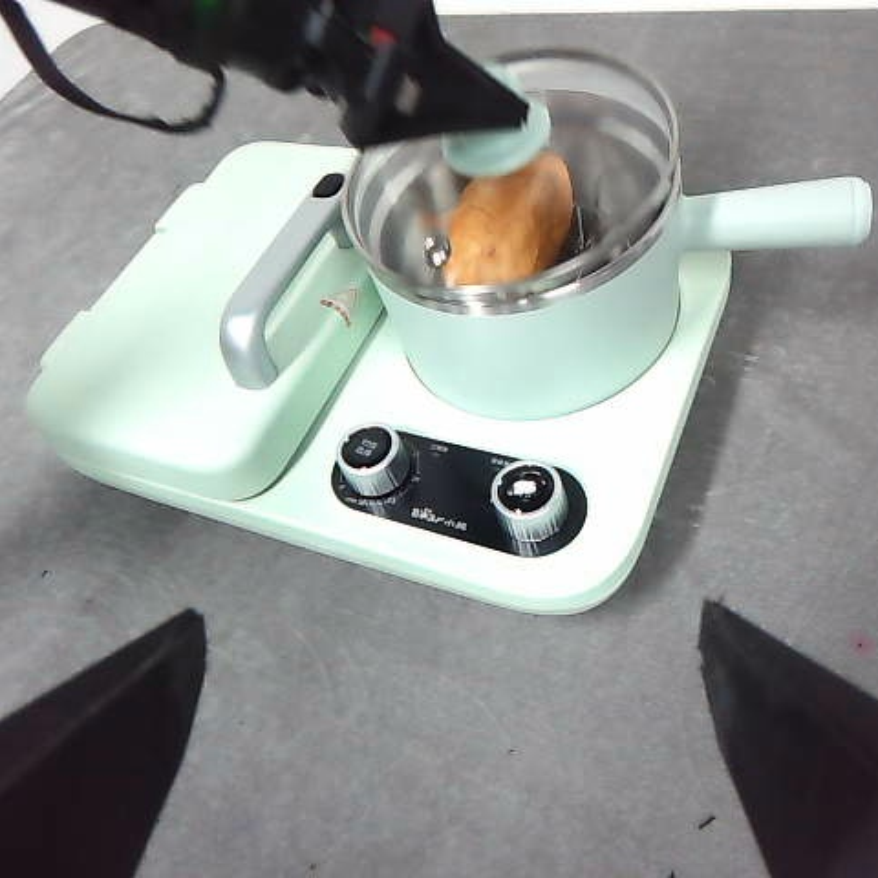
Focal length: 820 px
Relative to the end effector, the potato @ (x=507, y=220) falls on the right.
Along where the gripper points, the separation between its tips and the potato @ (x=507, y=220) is 11.7 in.
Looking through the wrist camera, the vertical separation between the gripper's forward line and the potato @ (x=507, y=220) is 1.0 in up.
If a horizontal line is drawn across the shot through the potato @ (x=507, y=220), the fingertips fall below it.
